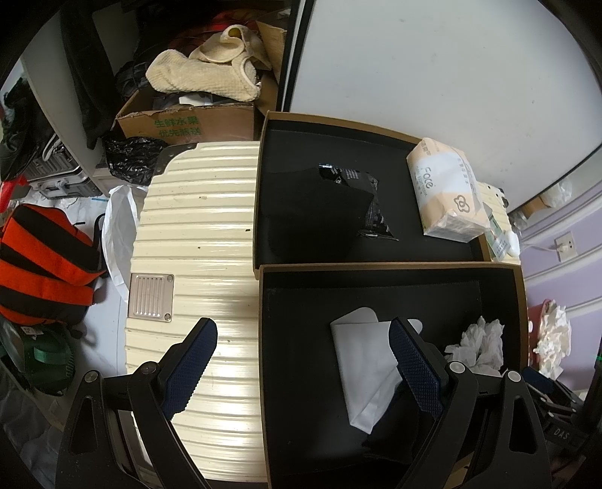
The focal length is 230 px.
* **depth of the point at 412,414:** 190 millimetres
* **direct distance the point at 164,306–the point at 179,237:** 74 millimetres
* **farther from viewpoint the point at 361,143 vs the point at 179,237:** the point at 361,143
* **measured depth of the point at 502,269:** 214 millimetres
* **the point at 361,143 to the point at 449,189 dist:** 144 millimetres
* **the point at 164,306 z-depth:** 195 millimetres
